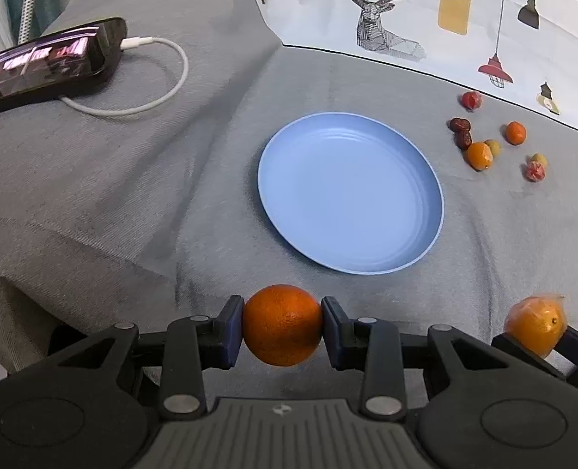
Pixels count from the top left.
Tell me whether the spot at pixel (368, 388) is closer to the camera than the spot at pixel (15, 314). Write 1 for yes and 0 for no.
1
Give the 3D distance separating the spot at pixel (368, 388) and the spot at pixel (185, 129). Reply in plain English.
I'd say 244mm.
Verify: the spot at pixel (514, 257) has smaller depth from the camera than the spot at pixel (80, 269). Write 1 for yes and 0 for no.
0
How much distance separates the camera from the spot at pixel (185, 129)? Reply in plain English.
Looks like 257mm.
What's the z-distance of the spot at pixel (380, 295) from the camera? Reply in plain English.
That's 318mm.
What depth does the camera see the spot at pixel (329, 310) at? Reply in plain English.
It's 130mm away.
